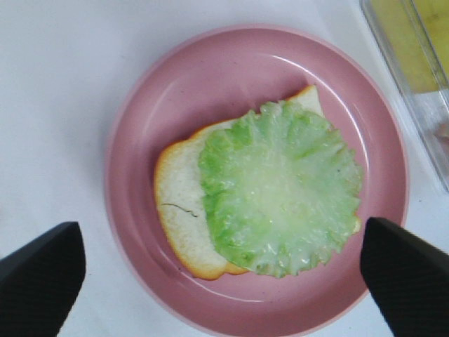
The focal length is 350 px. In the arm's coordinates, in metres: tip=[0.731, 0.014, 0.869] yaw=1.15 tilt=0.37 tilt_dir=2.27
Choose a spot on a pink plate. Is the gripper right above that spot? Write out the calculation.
Pink plate: at (220, 74)
Going straight down, the gripper lands at: (192, 195)
Gap right in the image ≈ 0.021 m
Gap up in the image ≈ 0.084 m
Image right, in the arm's axes = (cos(yaw), sin(yaw)) = (cos(1.15), sin(1.15)) = (0.408, 0.913)
Image up, in the arm's axes = (-sin(yaw), cos(yaw)) = (-0.913, 0.408)
Move = gap right * image right + gap up * image up = 0.021 * (0.408, 0.913) + 0.084 * (-0.913, 0.408) = (-0.068, 0.053) m
New position = tip + move = (0.731, 0.014) + (-0.068, 0.053) = (0.663, 0.067) m
Distance to move = sqrt((-0.068)^2 + 0.053^2) = 0.086 m
Lined up (within 0.02 m)? 0.086 >= 0.02, so no
